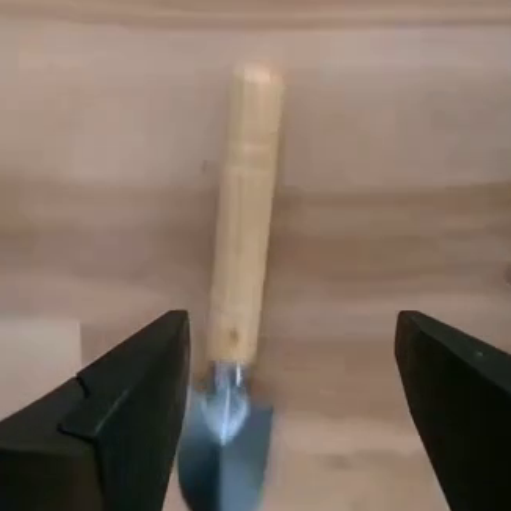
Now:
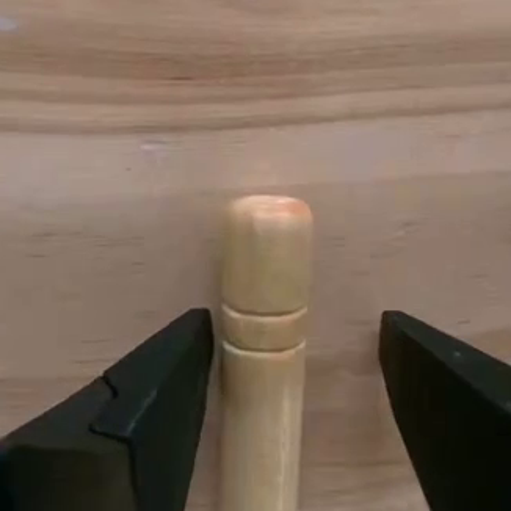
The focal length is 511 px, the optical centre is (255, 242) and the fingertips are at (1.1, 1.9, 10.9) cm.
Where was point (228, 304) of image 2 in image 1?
[227, 136]
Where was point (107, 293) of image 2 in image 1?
[155, 132]
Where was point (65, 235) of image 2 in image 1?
[131, 93]
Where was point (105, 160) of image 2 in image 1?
[161, 45]
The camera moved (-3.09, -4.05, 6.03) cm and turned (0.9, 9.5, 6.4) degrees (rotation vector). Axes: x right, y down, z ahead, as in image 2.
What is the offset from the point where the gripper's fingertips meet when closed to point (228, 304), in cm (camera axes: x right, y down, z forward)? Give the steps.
Match in image 1: (227, 136)
Lens distortion: small
With the camera's turn undone = (227, 136) rotated by (-0.9, -9.5, -6.4) degrees = (129, 150)
Disparity in y = 150 − 304 = -154 px
Pixels from centre = 150 − 242 = -92 px
Depth = (focal length × move down − pixels from centre × move ahead) / disparity = (511 × (-4.05) − (-92) × 6.03) / (-154) = (-2069.55 − (-554.76)) / (-154) = -1514.79 / (-154) = 9.8 cm
Right of the camera = (x − centre x) × depth / focal length = (228 − 255) × 9.8 / 511 = -0.5 cm
Down from the camera = (y − centre y) × depth / focal length = (304 − 242) × 9.8 / 511 = 1.2 cm
Offset = (right, down, depth) − fingertips = (-0.5, 1.2, 9.8) − (1.1, 1.9, 10.9) = (-1.6, -0.7, -1.1) cm
Between the fingers? yes
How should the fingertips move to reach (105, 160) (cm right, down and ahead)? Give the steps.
Match in image 1: (161, 45)
Lens distortion: small
With the camera's turn undone = (161, 45) rotated by (-0.9, -9.5, -6.4) degrees = (48, 62)
Disparity in y = 62 − 160 = -98 px
Pixels from centre = 62 − 242 = -180 px
Depth = (focal length × move down − pixels from centre × move ahead) / disparity = (511 × (-4.05) − (-180) × 6.03) / (-98) = (-2069.55 − (-1085.4)) / (-98) = -984.15 / (-98) = 10.0 cm
Right of the camera = (x − centre x) × depth / focal length = (105 − 255) × 10.0 / 511 = -2.9 cm
Down from the camera = (y − centre y) × depth / focal length = (160 − 242) × 10.0 / 511 = -1.6 cm
Offset = (right, down, depth) − fingertips = (-2.9, -1.6, 10.0) − (1.1, 1.9, 10.9) = (-4.0, -3.5, -0.9) cm
Between the fingers? no
